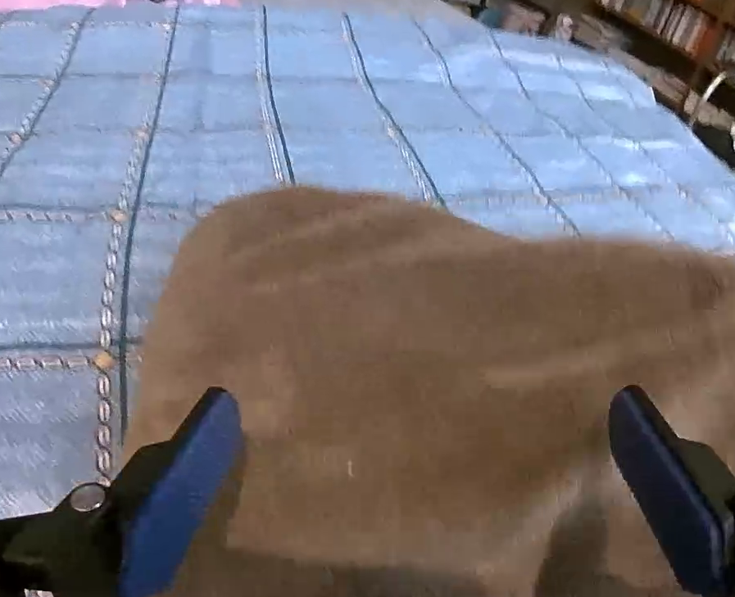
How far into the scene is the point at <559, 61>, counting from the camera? Approx. 79.1 cm
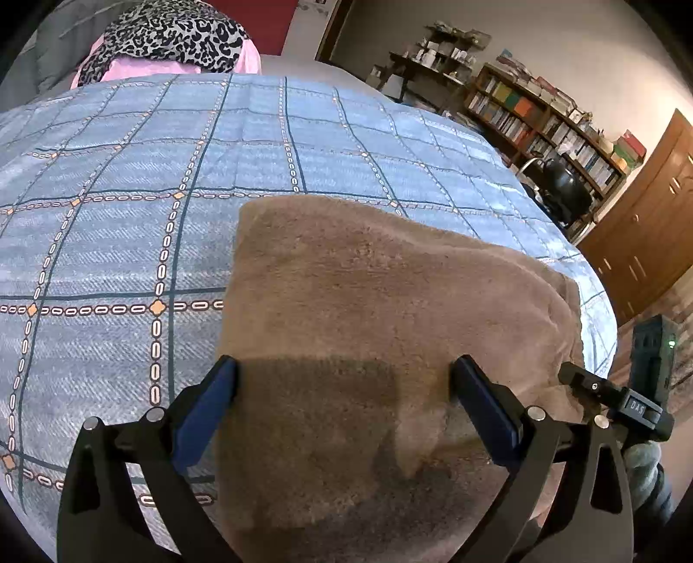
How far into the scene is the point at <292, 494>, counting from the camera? Approx. 8.7 cm
